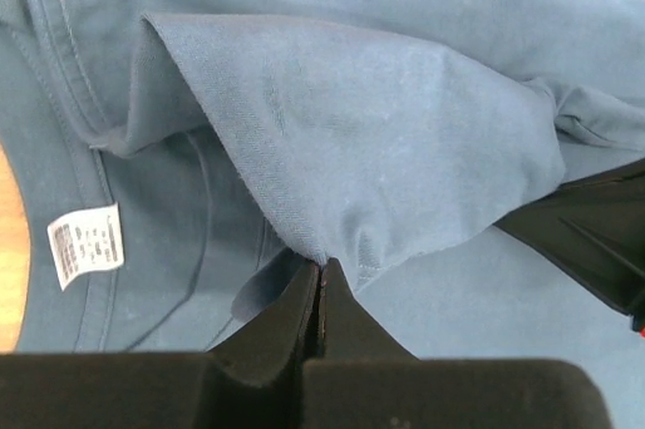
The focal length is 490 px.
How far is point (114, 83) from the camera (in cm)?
19.1
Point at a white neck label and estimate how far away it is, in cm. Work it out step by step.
Location: (85, 250)
Opposite edges: (53, 254), (120, 238)
Apparent span = sqrt((120 - 53)^2 + (254 - 238)^2) = 69 px
Actual span: about 2.6 cm
Depth = focal length * actual span / apparent span = 490 * 2.6 / 69 = 18.5 cm
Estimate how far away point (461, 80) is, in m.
0.210
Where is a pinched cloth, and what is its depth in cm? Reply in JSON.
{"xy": [339, 149], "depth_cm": 18.8}
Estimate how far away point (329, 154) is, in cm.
18.4
